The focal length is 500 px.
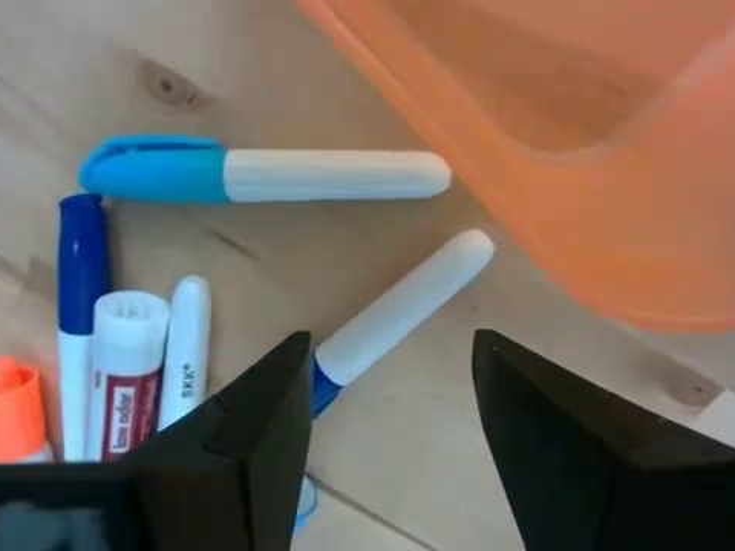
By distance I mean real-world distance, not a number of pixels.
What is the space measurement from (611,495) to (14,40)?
0.157 meters

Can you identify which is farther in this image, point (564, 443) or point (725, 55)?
point (725, 55)

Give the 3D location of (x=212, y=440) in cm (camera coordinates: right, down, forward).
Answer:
(-2.0, 2.1, 6.3)

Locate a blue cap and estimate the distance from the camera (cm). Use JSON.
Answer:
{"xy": [163, 172], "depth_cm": 11.4}

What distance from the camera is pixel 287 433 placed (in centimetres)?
8.0

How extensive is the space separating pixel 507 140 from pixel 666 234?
0.042 m

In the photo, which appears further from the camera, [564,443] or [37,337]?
[37,337]

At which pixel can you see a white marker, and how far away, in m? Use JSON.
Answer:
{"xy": [397, 312], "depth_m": 0.122}

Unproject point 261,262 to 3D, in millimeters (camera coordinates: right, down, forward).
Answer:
(-28, -3, 128)

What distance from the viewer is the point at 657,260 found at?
0.379 feet

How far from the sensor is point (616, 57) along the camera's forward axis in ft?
0.340

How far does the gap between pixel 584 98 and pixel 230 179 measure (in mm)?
79

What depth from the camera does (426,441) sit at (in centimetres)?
13.7

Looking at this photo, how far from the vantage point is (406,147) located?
11.5cm

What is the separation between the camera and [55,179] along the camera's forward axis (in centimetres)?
13.0

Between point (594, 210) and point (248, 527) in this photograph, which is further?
point (594, 210)

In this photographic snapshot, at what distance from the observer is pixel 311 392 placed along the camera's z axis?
99mm

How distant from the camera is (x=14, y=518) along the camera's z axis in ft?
0.121

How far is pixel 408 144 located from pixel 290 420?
0.067m
